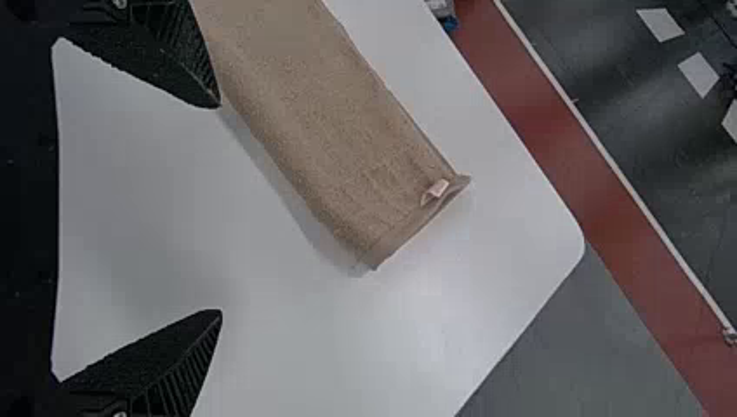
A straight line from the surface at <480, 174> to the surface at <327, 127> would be 18.8 centimeters long.
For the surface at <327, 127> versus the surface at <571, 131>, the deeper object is the surface at <571, 131>.
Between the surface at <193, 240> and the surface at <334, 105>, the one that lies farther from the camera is the surface at <334, 105>.
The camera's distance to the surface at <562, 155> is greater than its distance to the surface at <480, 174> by 185.6 centimeters.
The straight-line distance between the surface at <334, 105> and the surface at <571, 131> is 255.6 centimeters.
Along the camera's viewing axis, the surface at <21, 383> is 9.3 centimeters out.
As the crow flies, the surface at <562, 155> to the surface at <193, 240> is 241.9 centimeters.
